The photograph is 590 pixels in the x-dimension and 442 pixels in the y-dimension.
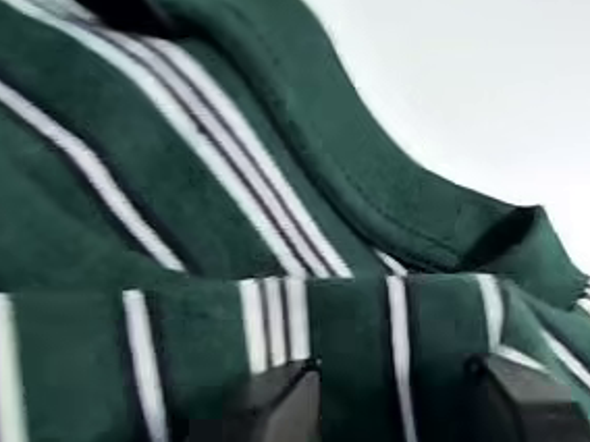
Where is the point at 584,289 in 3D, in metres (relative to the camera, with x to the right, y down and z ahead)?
(0.085, 0.020, 0.174)

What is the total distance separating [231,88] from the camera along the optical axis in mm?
157

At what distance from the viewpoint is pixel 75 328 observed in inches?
3.87

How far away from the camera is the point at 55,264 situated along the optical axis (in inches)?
4.85

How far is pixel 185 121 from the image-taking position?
153mm

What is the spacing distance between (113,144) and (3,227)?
0.031 metres

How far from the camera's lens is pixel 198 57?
15.7 centimetres

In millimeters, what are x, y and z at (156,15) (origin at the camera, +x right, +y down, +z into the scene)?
(-30, -46, 160)

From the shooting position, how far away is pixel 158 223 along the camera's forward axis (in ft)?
0.463

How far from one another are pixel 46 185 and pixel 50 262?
1.9cm

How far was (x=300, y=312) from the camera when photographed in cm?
10.6

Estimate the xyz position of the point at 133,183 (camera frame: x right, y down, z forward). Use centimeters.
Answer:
(-3.3, -0.7, 14.4)

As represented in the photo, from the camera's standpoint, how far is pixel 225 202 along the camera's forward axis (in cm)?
14.8

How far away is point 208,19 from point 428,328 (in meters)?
0.095

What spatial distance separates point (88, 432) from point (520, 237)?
12.5 cm

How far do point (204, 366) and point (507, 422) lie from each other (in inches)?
1.89

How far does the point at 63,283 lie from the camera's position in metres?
0.122

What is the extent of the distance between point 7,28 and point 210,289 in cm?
8.2
